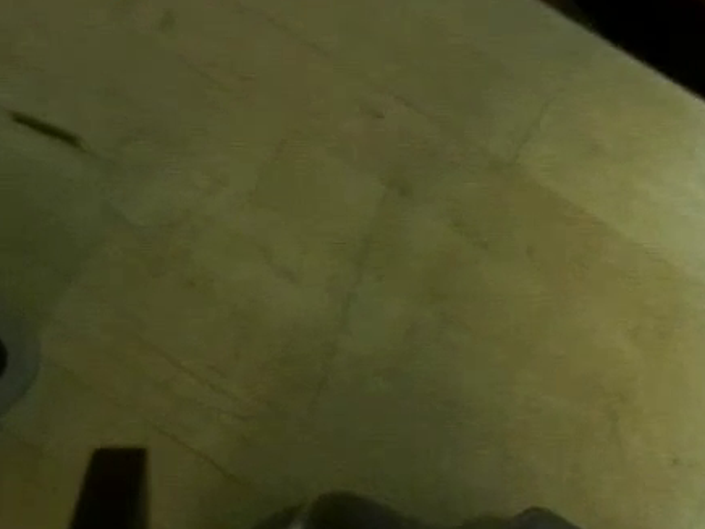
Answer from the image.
How far does the surface at <495, 484> lie from the point of view of this shot, in cm? Format: JSON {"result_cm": 33.9}
How far does the surface at <461, 368> lie from the point of view of this shot, in cm? Format: JSON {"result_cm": 34.1}
How far does the surface at <274, 314> lie from the point of view of this shot, in cm? Format: JSON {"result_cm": 33.8}
How far does the surface at <678, 295> lie from the point of view of this shot, in cm? Format: JSON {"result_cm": 34.6}
How far does the surface at <348, 300> lie from the point of view of this shot, in cm? Format: JSON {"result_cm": 34.0}
How far does the surface at <406, 317> lie from the point of view of this shot, in cm? Format: JSON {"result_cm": 34.1}
Depth estimate for the surface at <354, 416>, please. Answer in cm. Format: JSON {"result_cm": 33.8}
